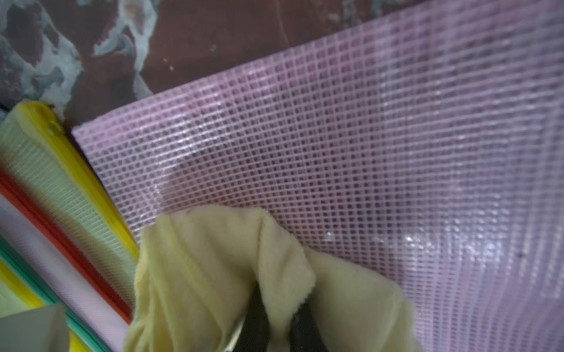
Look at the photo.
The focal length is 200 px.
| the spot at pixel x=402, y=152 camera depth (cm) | 6.8 |
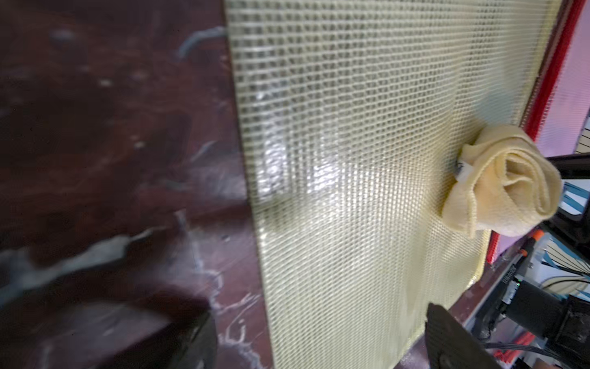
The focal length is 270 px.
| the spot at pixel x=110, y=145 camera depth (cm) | 6.7 |
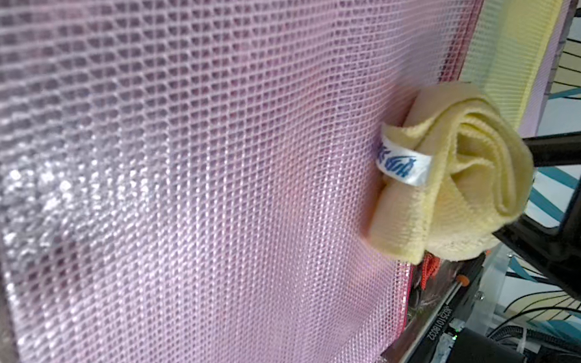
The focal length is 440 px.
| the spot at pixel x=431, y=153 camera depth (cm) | 20.4 |
